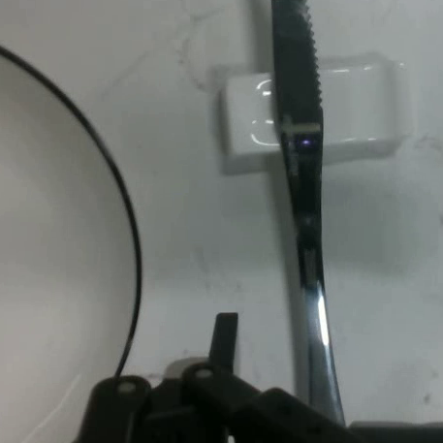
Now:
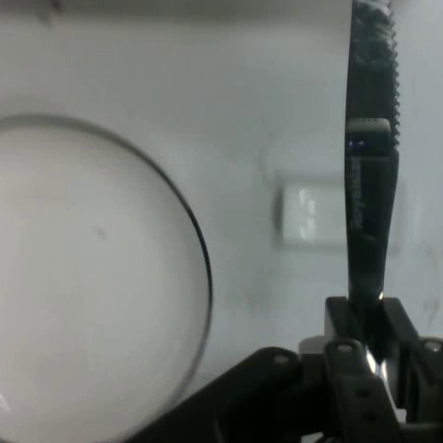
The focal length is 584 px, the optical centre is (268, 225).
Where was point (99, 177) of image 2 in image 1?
out of view
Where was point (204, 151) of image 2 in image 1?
[101, 49]
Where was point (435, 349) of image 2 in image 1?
on the gripper
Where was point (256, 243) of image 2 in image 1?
[197, 170]
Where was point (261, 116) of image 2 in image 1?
out of view
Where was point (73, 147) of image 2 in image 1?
out of view
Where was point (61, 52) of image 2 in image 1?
out of view
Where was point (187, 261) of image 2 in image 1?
[101, 208]
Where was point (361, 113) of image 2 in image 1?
moved
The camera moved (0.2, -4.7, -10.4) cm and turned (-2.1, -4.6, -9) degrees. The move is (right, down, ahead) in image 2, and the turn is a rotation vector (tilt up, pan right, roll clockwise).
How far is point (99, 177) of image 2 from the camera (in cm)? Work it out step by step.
In image 1: out of view, so can't triangulate
Depth by eye: about 35.3 cm
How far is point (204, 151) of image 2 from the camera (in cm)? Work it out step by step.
In image 1: (101, 49)
Lens distortion: small
Corrected for the turn = (101, 49) rotated by (2.1, 4.6, 9) degrees = (180, 8)
Disparity in y = 8 - 151 = -143 px
Pixels from centre = 8 - 225 = -217 px
Depth = (focal length * move down - pixels from centre * move ahead) / disparity = (584 * (-4.7) - (-217) * (-10.4)) / (-143) = (-2744.8 - 2256.8) / (-143) = -5001.6 / (-143) = 35.0 cm
